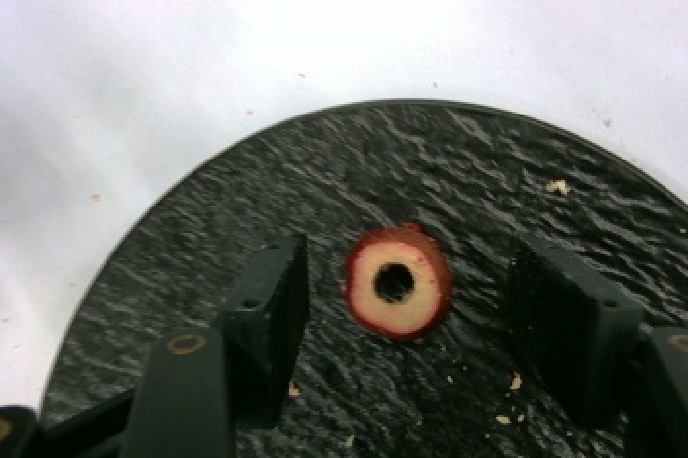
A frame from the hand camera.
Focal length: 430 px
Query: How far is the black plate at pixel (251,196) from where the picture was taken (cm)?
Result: 13.3
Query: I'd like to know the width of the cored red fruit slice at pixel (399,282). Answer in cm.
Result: 2.9
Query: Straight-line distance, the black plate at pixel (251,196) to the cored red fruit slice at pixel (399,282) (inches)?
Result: 2.2
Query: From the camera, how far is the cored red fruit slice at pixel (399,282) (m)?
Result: 0.113
